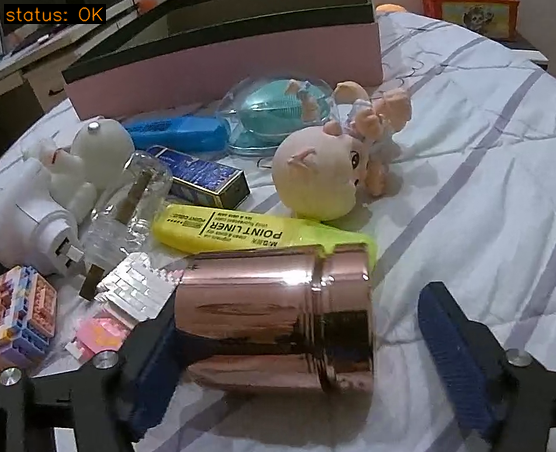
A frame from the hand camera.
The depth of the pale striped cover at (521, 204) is 12.7 cm.
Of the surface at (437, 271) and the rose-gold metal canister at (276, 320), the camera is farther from the surface at (437, 271).
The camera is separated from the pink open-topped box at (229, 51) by 22.7 cm.
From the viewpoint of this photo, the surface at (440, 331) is 8.9 cm away.
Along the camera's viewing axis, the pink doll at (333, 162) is 13.2 cm out.
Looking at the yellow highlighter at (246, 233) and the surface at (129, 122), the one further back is the surface at (129, 122).
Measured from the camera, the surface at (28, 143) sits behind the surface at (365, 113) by 17.2 cm.
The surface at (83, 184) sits 18.3 cm from the camera.
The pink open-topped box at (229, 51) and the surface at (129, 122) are 10.5 cm apart.
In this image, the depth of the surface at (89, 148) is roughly 18.1 cm.
